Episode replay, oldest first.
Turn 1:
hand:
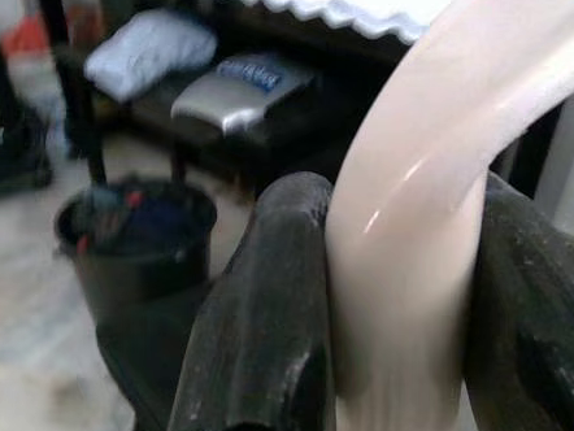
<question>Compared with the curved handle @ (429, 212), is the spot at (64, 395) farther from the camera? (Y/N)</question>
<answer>Y</answer>
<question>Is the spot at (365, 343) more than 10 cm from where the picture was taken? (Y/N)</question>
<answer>N</answer>
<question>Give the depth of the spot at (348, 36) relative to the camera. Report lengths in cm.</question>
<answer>Approximately 75.5 cm</answer>
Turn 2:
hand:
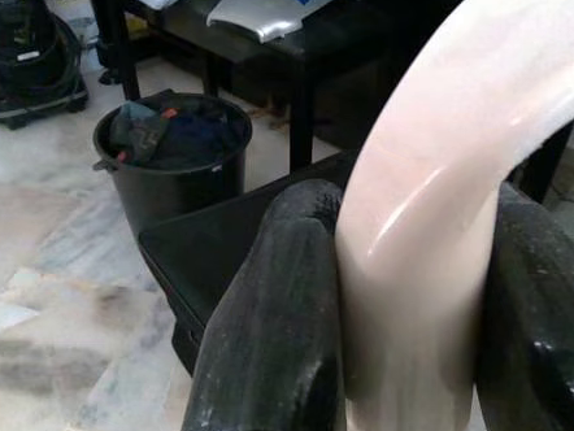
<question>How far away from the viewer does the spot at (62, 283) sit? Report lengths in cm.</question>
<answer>Approximately 106.3 cm</answer>
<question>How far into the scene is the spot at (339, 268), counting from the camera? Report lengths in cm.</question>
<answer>Approximately 6.9 cm</answer>
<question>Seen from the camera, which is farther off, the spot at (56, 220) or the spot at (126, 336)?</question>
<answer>The spot at (56, 220)</answer>
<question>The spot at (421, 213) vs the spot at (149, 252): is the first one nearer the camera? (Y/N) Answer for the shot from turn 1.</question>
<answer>Y</answer>
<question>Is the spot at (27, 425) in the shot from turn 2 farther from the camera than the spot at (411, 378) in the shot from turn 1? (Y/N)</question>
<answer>Y</answer>
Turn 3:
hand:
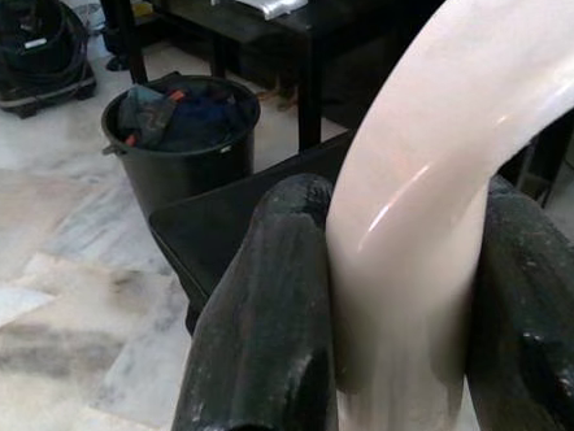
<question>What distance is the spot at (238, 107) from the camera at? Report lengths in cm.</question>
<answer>Approximately 99.9 cm</answer>
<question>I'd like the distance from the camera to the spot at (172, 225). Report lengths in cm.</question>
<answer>Approximately 79.7 cm</answer>
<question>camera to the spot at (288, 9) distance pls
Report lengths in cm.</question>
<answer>Approximately 83.4 cm</answer>
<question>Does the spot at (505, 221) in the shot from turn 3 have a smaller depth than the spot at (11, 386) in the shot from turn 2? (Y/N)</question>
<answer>Y</answer>
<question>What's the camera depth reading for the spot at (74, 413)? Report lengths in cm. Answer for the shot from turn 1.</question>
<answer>Approximately 94.6 cm</answer>
